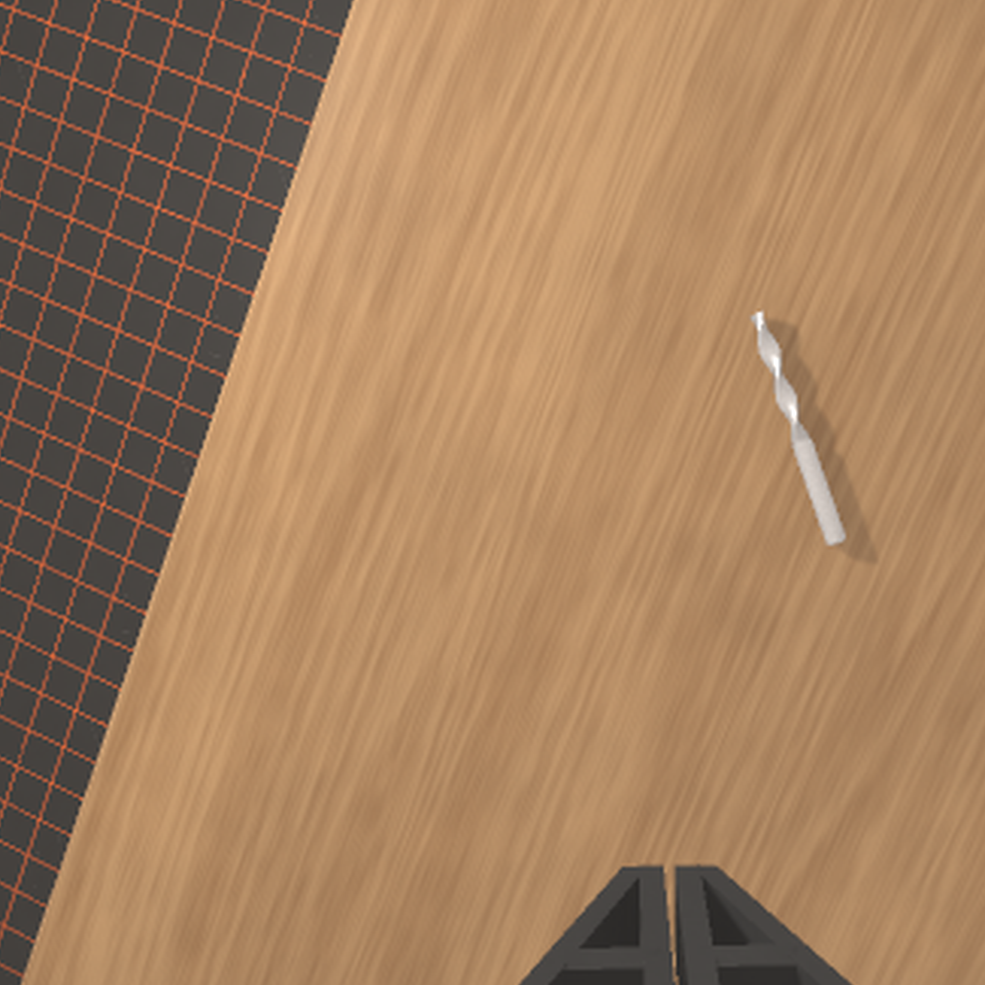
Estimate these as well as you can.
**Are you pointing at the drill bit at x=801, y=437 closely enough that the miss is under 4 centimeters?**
No

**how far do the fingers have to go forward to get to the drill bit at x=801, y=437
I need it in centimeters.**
25.3 centimeters

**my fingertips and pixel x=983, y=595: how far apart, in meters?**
0.270 meters

